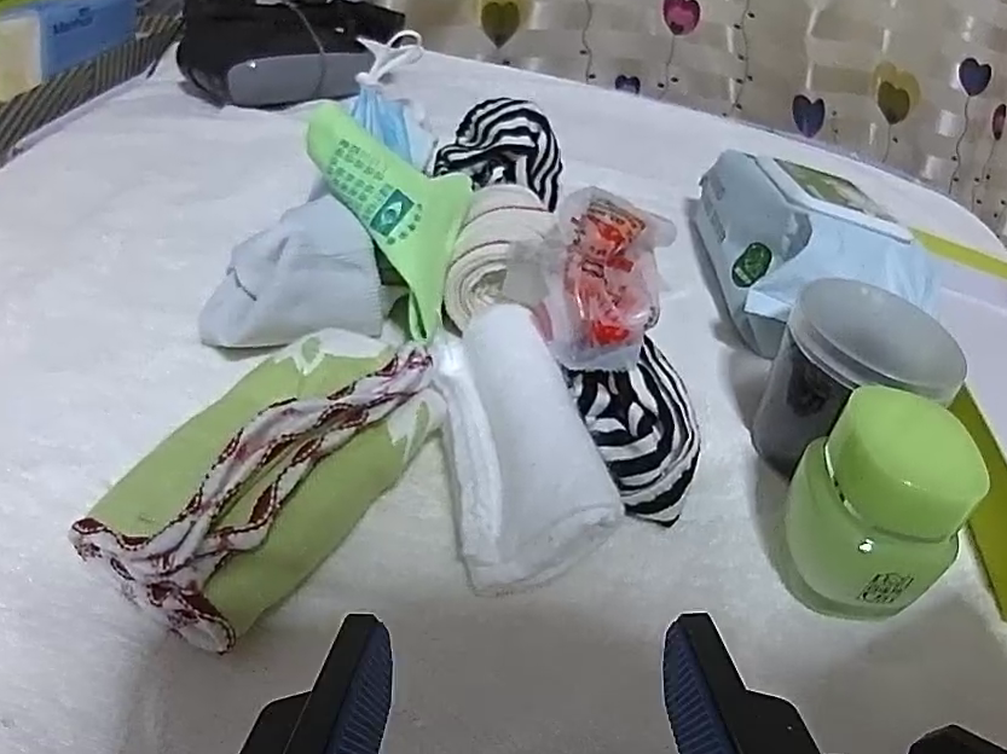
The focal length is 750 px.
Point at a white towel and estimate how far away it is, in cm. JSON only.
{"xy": [539, 502], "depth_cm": 20.4}
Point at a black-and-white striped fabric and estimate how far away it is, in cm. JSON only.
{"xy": [507, 143], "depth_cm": 33.2}
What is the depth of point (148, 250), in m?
0.312
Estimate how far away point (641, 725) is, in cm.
18.3
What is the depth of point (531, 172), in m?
0.332
